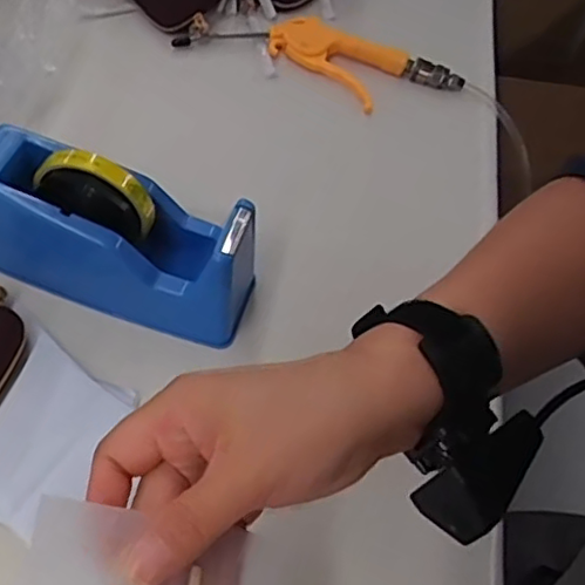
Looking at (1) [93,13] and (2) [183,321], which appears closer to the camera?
(2) [183,321]

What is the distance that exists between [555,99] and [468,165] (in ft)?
2.350

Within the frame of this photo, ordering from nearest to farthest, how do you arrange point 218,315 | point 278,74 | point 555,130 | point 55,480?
point 55,480
point 218,315
point 278,74
point 555,130

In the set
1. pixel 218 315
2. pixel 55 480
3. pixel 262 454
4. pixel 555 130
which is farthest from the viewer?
pixel 555 130

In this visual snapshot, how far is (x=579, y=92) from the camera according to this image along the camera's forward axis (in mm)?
1269

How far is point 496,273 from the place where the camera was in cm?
34.8

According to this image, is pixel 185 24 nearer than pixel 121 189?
No

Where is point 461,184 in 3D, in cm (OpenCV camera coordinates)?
(16.3, -10.6, 67.6)

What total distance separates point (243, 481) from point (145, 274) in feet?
0.712

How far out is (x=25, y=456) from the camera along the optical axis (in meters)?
0.422

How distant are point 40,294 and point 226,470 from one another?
0.924ft

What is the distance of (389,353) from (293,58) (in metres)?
0.444

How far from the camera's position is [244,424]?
0.895 feet

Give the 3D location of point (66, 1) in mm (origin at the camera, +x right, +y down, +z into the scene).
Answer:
(-225, -289, 634)

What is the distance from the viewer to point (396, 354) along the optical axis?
301 mm

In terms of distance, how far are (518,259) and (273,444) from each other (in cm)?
15.8

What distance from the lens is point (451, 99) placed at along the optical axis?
0.665m

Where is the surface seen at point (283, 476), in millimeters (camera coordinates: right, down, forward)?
(-4, 70, 273)

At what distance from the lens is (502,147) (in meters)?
0.714

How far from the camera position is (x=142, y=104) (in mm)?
666

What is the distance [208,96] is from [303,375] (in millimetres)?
433

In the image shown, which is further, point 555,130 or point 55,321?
point 555,130

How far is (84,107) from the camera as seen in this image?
669mm
